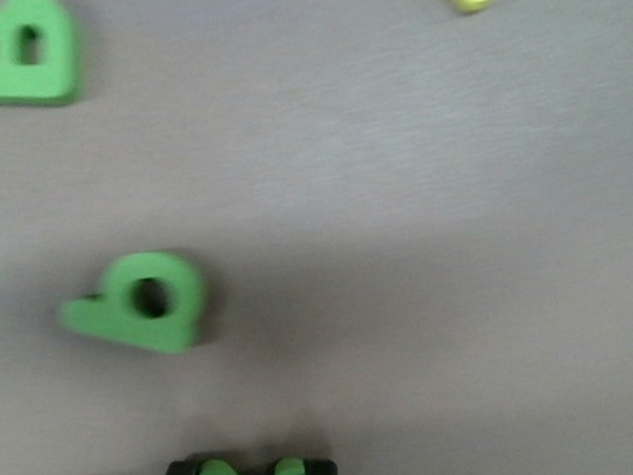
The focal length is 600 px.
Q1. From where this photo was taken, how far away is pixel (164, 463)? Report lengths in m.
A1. Roughly 0.152 m

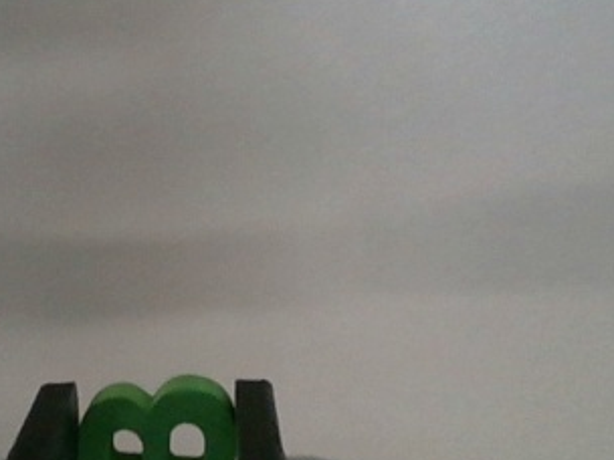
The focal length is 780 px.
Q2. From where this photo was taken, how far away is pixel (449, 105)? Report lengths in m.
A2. Roughly 0.244 m

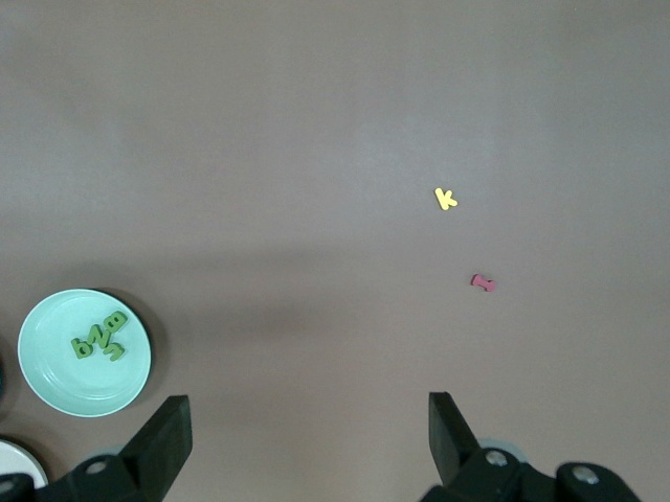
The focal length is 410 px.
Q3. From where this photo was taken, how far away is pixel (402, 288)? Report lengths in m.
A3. Roughly 0.605 m

